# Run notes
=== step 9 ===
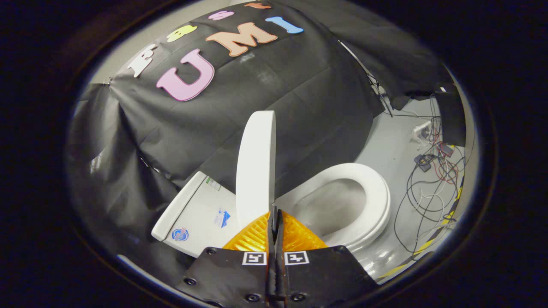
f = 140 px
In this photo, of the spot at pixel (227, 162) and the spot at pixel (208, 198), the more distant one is the spot at pixel (227, 162).
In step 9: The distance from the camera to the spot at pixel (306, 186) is 18.7 inches.
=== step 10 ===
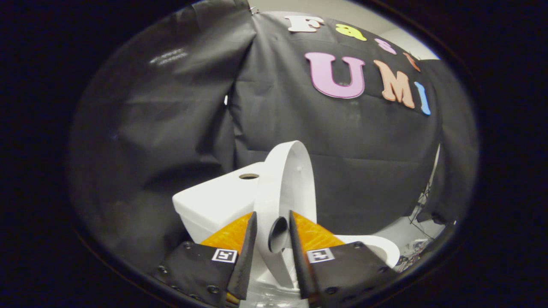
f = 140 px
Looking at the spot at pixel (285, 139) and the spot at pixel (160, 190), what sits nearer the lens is the spot at pixel (160, 190).
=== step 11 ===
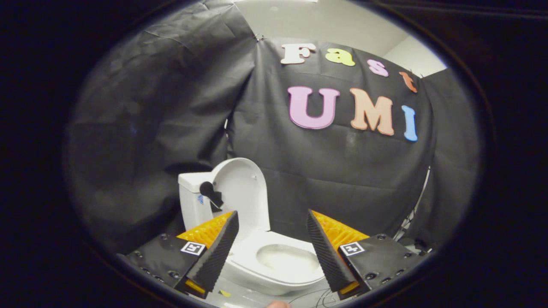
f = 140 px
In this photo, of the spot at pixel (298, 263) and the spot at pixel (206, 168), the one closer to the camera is the spot at pixel (298, 263).
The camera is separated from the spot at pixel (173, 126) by 18.8 inches.
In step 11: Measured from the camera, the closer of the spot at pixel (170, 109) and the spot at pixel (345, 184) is the spot at pixel (170, 109).
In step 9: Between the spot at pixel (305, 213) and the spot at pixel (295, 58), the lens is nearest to the spot at pixel (305, 213).
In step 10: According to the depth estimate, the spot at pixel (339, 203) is 25.4 inches from the camera.
